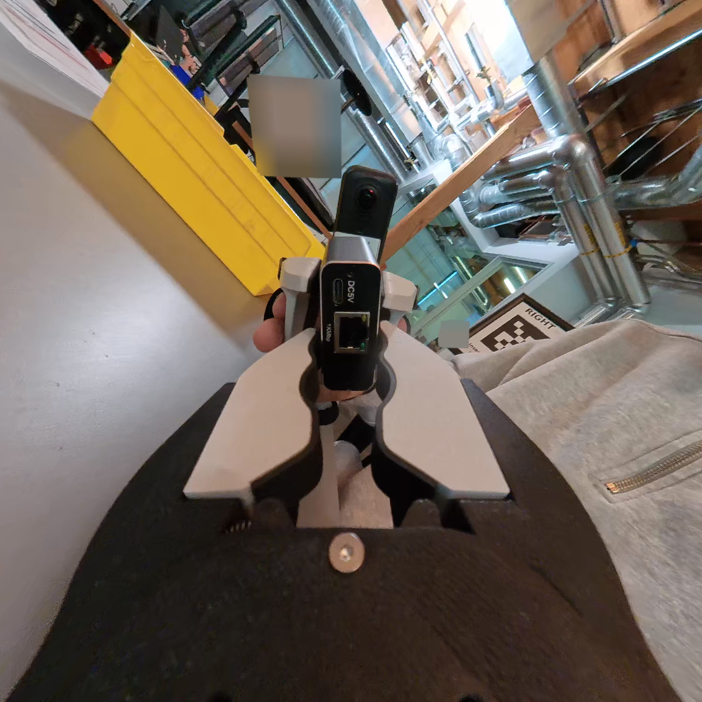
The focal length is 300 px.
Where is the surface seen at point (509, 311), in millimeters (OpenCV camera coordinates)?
(491, -123, 928)

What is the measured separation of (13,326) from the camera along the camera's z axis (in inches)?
4.80

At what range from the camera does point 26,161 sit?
19.9 cm

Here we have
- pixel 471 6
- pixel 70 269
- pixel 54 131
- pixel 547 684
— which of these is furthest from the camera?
pixel 471 6

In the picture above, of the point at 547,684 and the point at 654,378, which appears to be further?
the point at 654,378

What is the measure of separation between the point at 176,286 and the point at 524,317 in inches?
37.01

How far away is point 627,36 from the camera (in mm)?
2192

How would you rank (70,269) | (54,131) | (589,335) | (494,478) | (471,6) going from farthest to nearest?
(471,6), (589,335), (54,131), (70,269), (494,478)

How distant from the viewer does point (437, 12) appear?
3.040 metres

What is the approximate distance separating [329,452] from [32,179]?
0.282 meters

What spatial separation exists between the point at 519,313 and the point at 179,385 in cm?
97.3

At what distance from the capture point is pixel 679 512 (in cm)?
20.2

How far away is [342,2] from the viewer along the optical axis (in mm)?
3915

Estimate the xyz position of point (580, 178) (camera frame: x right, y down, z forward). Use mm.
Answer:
(1643, -1240, 2132)

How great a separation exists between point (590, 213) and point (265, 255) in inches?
113.50

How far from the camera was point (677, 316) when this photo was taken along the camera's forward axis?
95.34 inches

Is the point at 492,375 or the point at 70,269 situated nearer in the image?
the point at 70,269

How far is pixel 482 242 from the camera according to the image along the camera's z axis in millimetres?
4255

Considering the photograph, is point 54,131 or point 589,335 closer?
point 54,131

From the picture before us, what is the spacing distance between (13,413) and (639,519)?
34.9cm

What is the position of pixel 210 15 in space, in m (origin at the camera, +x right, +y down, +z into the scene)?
(-0.389, -0.926, 0.817)

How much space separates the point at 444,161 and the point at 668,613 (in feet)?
15.488

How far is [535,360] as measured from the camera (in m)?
0.373
